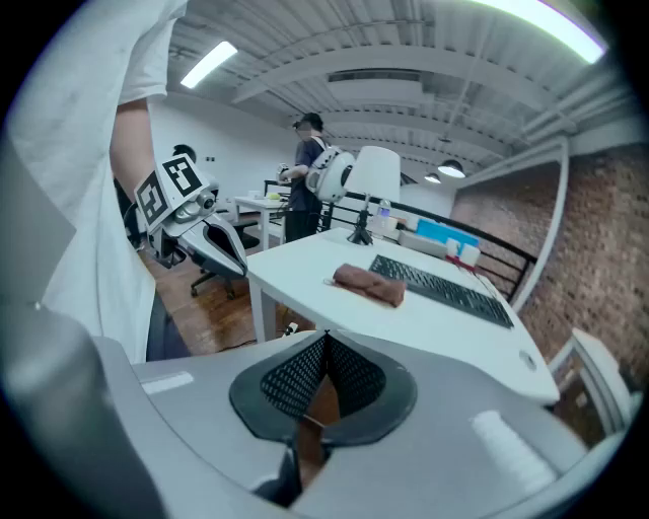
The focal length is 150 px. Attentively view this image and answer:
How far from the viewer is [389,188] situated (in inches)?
19.71

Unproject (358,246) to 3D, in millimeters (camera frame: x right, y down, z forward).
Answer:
(120, -35, 560)

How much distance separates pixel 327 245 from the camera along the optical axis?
512 millimetres

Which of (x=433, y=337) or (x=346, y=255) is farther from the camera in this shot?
(x=346, y=255)

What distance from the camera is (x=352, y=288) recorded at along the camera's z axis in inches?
11.94

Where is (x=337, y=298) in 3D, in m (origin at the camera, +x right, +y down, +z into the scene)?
(0.020, 0.076, 0.268)

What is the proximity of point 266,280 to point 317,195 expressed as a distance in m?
1.058

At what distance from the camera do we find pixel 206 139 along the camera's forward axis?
8.967 ft

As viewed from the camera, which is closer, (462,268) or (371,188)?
(371,188)

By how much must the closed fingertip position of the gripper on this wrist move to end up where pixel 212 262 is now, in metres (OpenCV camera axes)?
(-0.150, -0.045, 0.076)

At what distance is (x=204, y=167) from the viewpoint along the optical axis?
9.812 ft

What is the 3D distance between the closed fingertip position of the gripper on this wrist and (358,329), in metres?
0.124

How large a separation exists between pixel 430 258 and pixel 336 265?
0.478 meters

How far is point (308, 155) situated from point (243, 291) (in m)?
1.407

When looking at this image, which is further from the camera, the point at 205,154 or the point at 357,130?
the point at 357,130

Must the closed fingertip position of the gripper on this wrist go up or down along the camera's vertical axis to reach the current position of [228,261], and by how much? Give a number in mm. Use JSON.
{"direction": "up", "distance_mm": 46}

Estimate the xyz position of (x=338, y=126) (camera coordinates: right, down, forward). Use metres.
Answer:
(0.353, -3.848, 3.715)

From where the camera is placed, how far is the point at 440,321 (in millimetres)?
235

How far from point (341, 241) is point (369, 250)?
11.4 cm

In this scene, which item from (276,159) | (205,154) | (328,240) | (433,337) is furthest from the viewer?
(276,159)

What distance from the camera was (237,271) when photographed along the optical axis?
205mm

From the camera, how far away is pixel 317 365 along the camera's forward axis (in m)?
0.089

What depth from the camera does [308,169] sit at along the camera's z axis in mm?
1102

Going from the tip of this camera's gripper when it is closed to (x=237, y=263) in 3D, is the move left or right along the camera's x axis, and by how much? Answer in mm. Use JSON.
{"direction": "left", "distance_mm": 128}

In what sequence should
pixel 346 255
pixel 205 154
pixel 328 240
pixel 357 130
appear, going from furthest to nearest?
1. pixel 357 130
2. pixel 205 154
3. pixel 328 240
4. pixel 346 255

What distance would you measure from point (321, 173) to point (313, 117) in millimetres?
532

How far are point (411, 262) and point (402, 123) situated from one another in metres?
4.253
